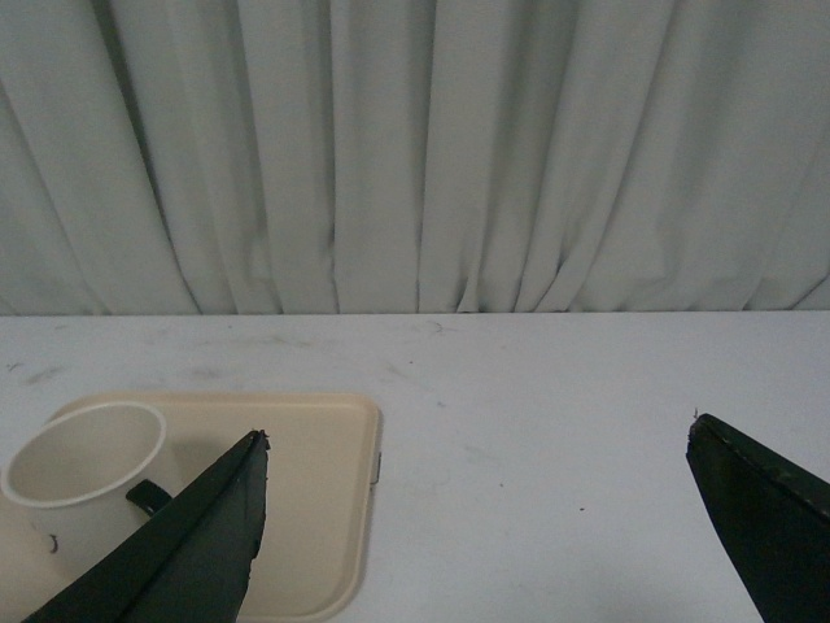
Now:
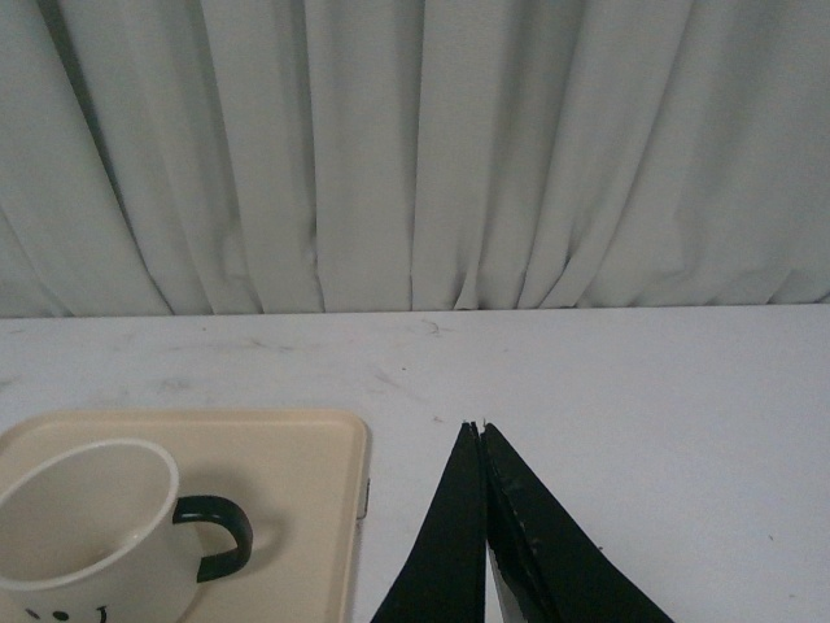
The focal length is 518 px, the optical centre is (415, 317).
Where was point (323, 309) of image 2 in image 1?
[337, 311]
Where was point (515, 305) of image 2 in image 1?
[512, 309]
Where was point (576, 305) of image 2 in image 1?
[568, 309]
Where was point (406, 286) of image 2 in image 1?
[413, 289]
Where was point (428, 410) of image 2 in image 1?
[433, 397]
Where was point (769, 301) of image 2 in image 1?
[744, 308]
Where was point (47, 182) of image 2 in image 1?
[100, 192]
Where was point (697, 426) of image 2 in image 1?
[673, 412]
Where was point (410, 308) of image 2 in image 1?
[417, 310]
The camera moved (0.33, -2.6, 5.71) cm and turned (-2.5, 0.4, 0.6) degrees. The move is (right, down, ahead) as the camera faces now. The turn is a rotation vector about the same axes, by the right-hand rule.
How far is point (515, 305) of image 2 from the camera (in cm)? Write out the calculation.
In image 1: (512, 309)
Lens distortion: small
With the camera's turn undone = (512, 309) rotated by (2.5, -0.4, -0.6) degrees = (508, 285)
Disparity in y = 285 − 305 = -20 px
Pixels from centre = 285 − 317 = -32 px
Depth = (focal length × move down − pixels from centre × move ahead) / disparity = (518 × (-2.6) − (-32) × 5.71) / (-20) = (-1346.8 − (-182.72)) / (-20) = -1164.08 / (-20) = 58.2 cm
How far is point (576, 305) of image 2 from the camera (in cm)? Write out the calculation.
In image 1: (568, 309)
Lens distortion: small
With the camera's turn undone = (568, 309) rotated by (2.5, -0.4, -0.6) degrees = (564, 285)
Disparity in y = 285 − 305 = -20 px
Pixels from centre = 285 − 317 = -32 px
Depth = (focal length × move down − pixels from centre × move ahead) / disparity = (518 × (-2.6) − (-32) × 5.71) / (-20) = (-1346.8 − (-182.72)) / (-20) = -1164.08 / (-20) = 58.2 cm
